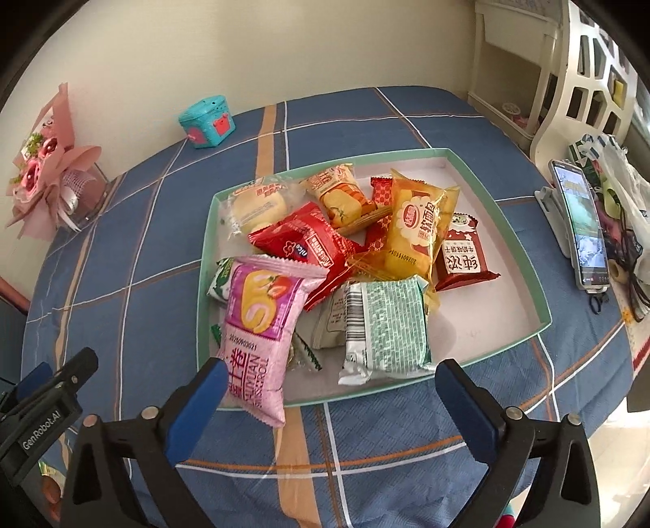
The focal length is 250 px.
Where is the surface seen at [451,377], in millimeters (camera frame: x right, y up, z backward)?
(49, -37, -86)

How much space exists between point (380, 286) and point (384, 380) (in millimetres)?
69

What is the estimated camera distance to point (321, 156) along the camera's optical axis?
30.6cm

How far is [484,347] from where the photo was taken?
176mm

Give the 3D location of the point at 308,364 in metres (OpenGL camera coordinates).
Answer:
(-0.016, -0.059, -0.184)

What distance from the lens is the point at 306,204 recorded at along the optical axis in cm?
21.5

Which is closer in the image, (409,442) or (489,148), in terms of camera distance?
(409,442)

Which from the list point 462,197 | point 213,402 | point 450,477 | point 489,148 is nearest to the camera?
point 213,402

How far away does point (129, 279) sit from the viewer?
26.5cm

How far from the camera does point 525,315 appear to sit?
0.18 m

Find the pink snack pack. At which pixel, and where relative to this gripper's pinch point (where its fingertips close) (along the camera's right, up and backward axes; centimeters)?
(260, 325), offset (-3.9, 1.4, -0.5)

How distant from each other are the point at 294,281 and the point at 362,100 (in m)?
0.44

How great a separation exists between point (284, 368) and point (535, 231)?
308 millimetres

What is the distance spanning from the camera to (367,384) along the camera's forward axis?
18.1 centimetres

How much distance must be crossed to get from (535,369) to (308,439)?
20.3 cm

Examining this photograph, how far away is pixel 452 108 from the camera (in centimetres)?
36.0

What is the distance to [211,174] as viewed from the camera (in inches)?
12.93

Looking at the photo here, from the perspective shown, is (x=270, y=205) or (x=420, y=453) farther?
(x=270, y=205)
